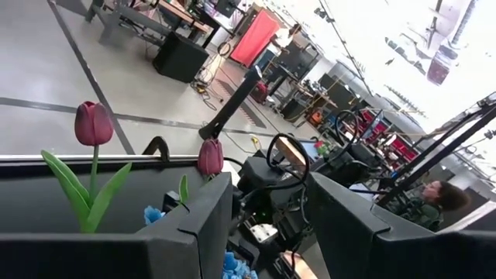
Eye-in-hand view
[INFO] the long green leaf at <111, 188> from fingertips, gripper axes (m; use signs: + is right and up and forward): [-0.18, -0.10, 0.16]
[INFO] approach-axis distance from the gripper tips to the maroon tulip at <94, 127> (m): 0.16
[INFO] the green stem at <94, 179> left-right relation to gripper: left
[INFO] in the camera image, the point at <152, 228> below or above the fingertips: below
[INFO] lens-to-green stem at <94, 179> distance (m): 0.30
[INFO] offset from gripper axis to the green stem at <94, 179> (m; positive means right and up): [-0.20, -0.09]
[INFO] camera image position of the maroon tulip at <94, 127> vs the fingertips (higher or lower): higher
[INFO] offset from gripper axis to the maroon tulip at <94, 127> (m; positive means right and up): [-0.18, -0.02]
